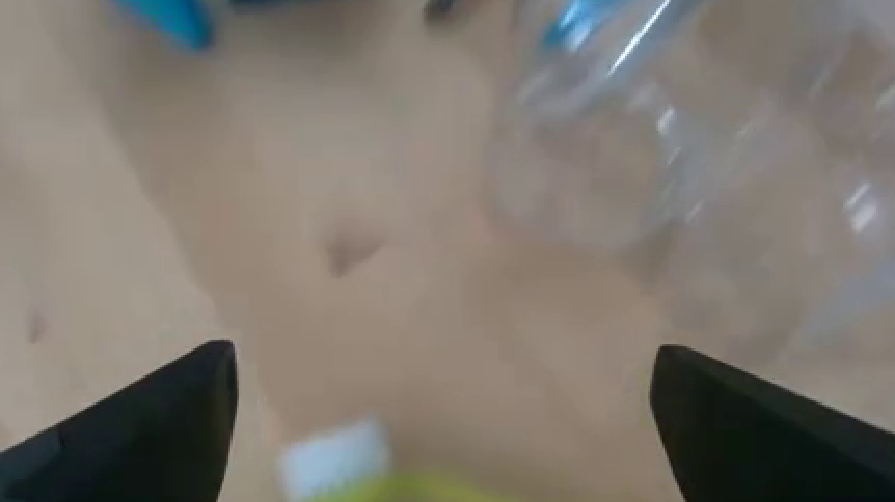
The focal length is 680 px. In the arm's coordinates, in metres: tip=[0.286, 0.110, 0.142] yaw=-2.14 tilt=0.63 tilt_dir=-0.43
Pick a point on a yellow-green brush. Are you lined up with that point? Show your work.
Yellow-green brush: at (453, 492)
Spot straight below the gripper: (456, 420)
Error right in the picture ~ -0.002 m
Error up in the picture ~ -0.025 m
Picture right, in the arm's axes = (cos(yaw), sin(yaw)) = (cos(-2.14), sin(-2.14)) = (-0.539, -0.842)
Picture up, in the arm's axes = (-sin(yaw), cos(yaw)) = (0.842, -0.539)
Move = error right * picture right + error up * picture up = -0.002 * (-0.539, -0.842) + (-0.025) * (0.842, -0.539) = (-0.020, 0.015) m
New position = tip + move = (0.286, 0.110) + (-0.020, 0.015) = (0.266, 0.125) m
Distance to move = sqrt((-0.020)**2 + 0.015**2) = 0.025 m
Lined up (within 0.02 m)? 0.025 >= 0.02, so no
